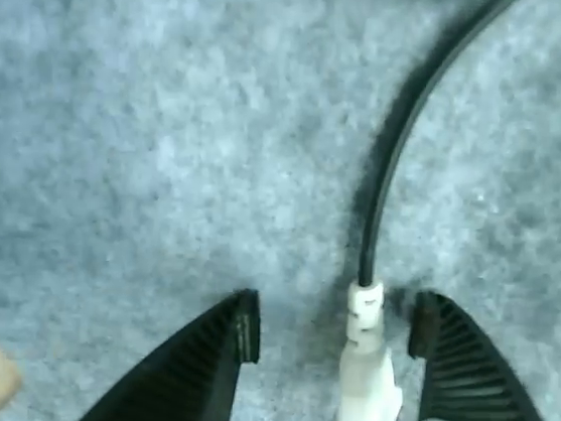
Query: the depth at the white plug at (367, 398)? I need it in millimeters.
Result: 117 millimeters
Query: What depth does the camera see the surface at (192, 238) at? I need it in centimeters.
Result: 11.8 centimeters
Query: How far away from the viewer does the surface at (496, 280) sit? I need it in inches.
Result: 4.2 inches
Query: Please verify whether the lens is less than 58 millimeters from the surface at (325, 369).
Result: no
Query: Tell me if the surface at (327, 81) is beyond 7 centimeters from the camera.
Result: yes
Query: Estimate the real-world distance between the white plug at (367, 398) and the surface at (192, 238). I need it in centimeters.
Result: 6.1 centimeters
